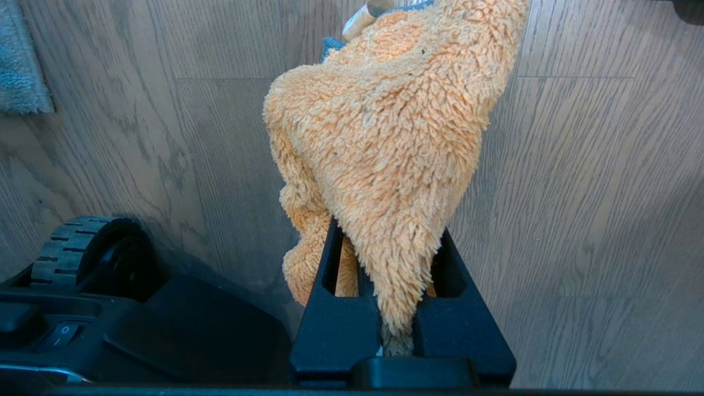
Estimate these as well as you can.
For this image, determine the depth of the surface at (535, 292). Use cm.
52.3 cm

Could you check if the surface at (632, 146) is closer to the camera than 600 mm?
yes

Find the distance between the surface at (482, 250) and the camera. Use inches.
19.3 in

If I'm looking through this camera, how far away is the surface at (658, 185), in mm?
440 mm

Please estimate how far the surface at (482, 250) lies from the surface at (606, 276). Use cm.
19.3 cm

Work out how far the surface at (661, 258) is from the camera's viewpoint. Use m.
0.487 m

